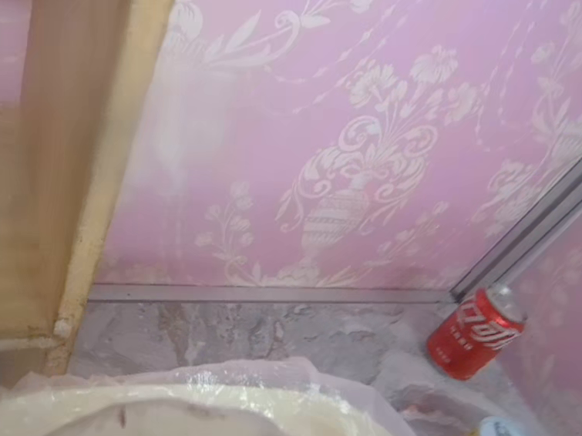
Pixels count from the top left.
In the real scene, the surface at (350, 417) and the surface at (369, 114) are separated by 37.6 cm, point to point.
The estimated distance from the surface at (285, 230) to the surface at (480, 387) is 33.2 cm.
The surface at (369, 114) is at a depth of 56.1 cm.
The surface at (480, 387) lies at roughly 74.1 cm from the camera.
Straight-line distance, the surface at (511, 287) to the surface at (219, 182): 52.7 cm.
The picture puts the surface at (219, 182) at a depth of 53.9 cm.
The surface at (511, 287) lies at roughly 86.2 cm from the camera.
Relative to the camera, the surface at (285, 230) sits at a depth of 63.5 cm.
